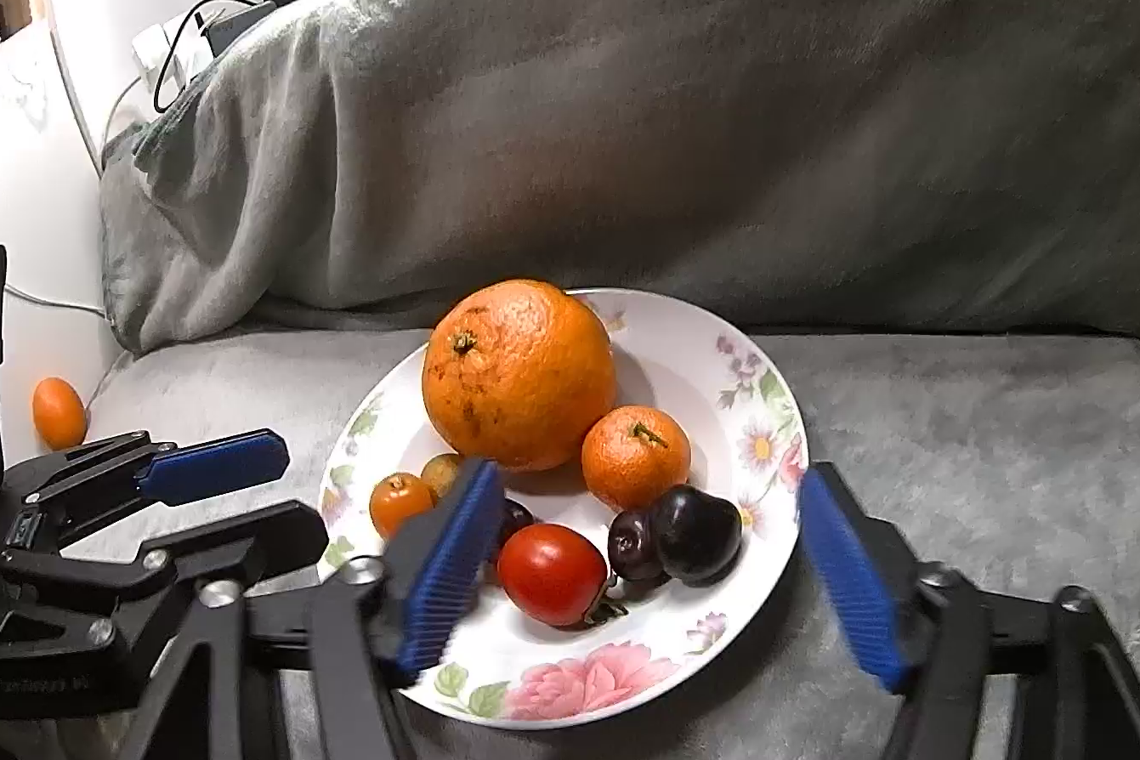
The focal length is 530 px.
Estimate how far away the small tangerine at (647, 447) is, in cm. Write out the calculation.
True size ≈ 3.7 cm
Opposite edges: (585, 482), (682, 428)
Apparent size = √((682 − 585)² + (482 − 428)²) = 111 px
Distance = focal length × true size / apparent size = 530 × 3.7 / 111 = 17.7 cm
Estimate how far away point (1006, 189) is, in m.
0.170
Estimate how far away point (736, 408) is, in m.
0.186
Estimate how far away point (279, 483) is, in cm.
21.3
